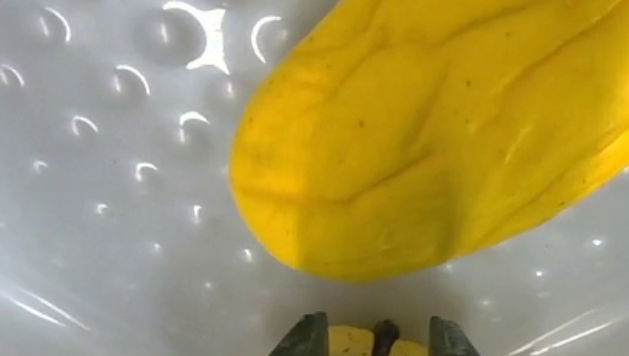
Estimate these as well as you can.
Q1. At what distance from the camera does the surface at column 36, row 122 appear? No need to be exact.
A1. 16 centimetres

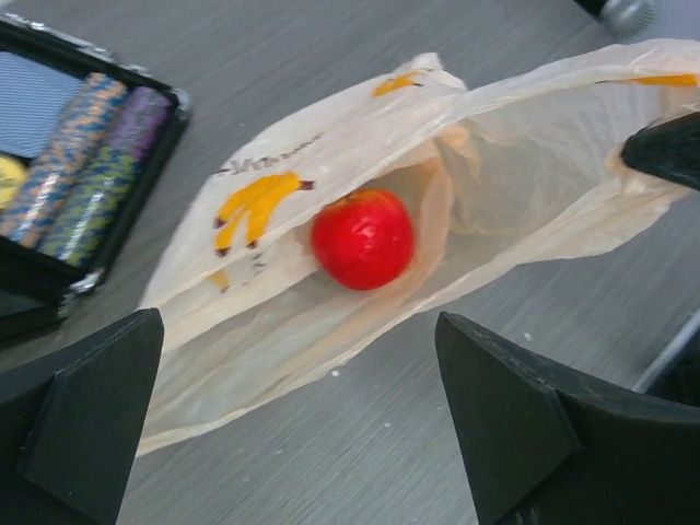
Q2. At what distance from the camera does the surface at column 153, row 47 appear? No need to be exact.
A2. 48 centimetres

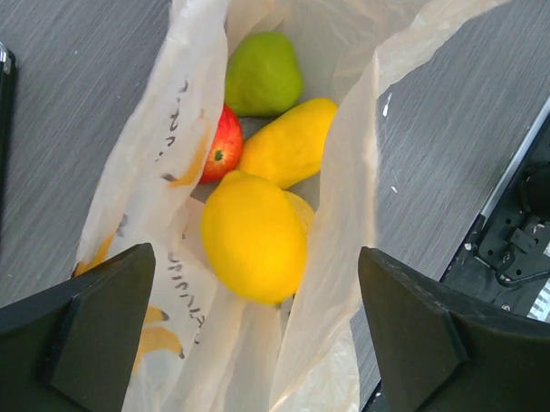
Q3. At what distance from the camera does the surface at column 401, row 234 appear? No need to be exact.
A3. 42 centimetres

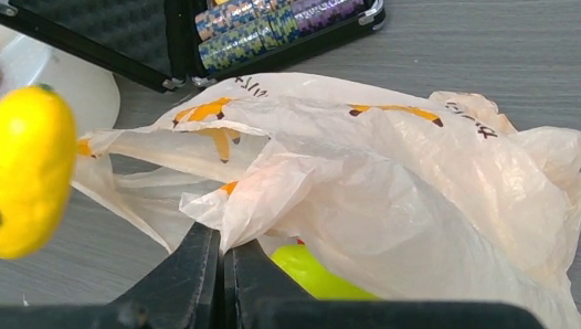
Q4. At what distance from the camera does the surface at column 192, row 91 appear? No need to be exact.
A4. 54 centimetres

